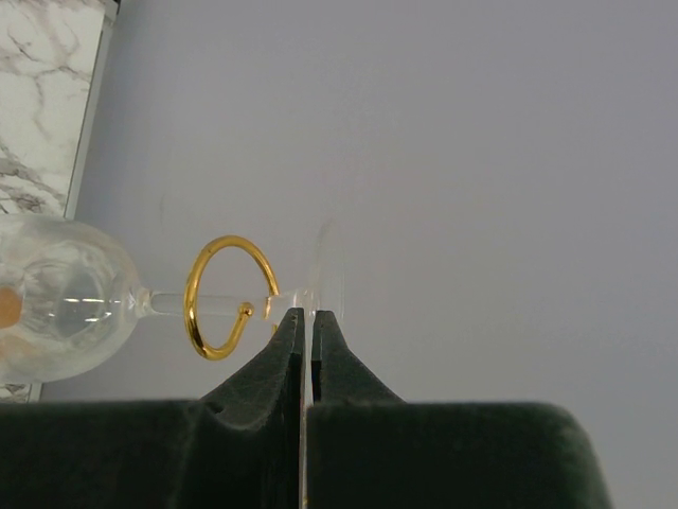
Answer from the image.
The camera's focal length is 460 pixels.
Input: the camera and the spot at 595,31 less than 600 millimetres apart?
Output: Yes
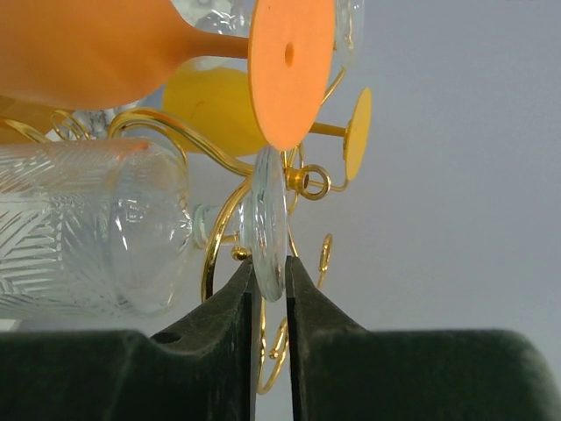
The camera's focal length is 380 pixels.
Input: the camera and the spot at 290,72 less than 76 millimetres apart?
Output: No
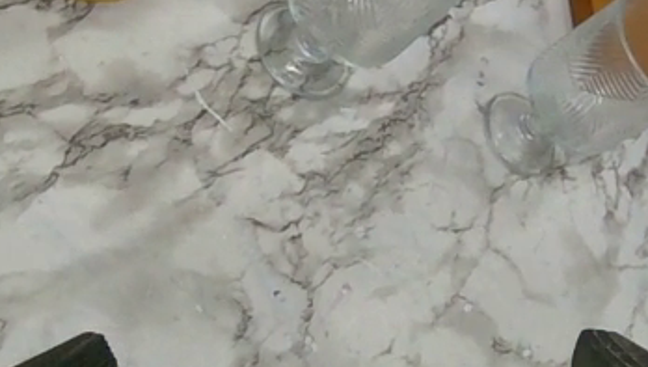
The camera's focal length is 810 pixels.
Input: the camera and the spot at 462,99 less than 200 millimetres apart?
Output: No
